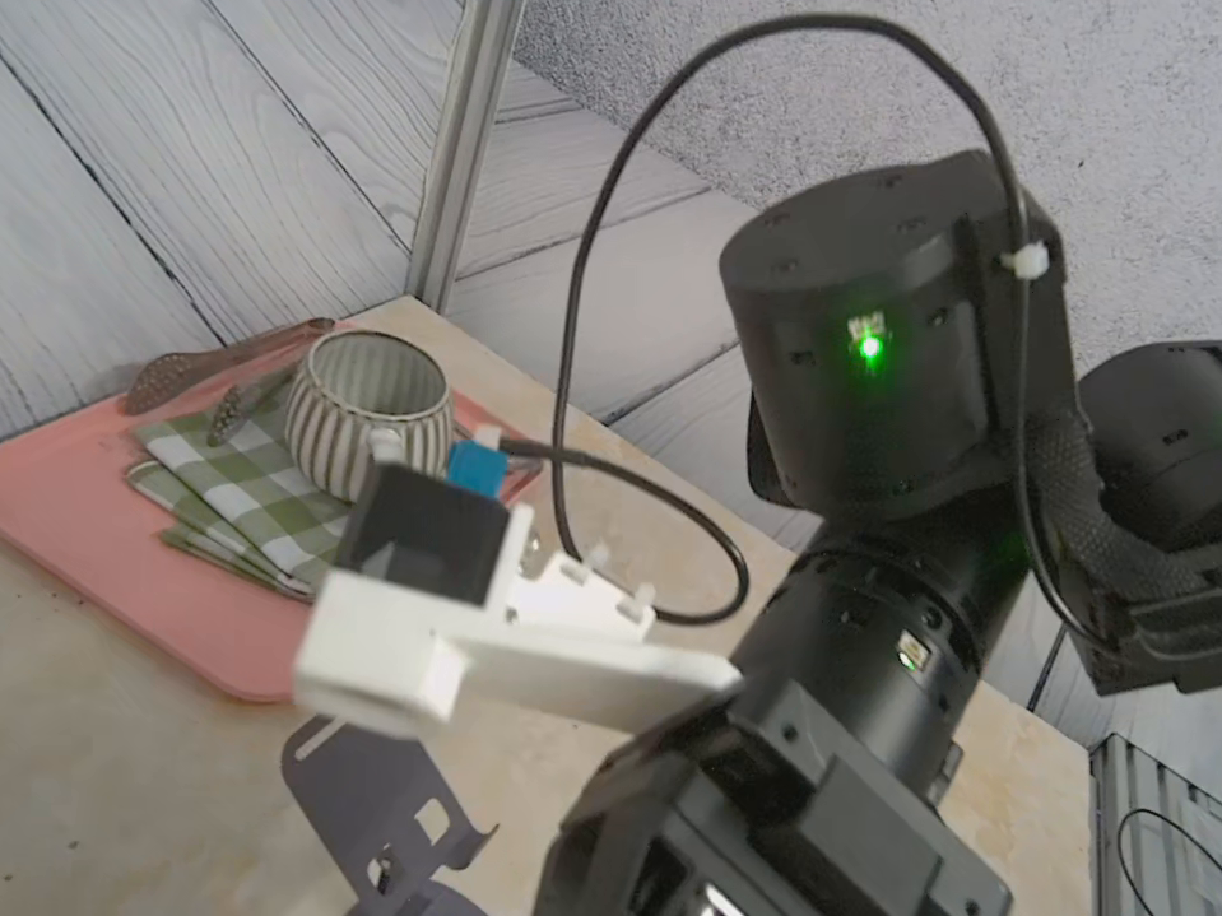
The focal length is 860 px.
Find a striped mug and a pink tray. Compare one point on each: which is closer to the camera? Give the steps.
Striped mug: pixel (366, 382), depth ≈ 53.2 cm
Pink tray: pixel (51, 500), depth ≈ 45.1 cm
Depths: 45.1 < 53.2
Answer: pink tray
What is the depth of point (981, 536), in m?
0.206
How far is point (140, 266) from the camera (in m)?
0.518
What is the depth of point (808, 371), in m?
0.171
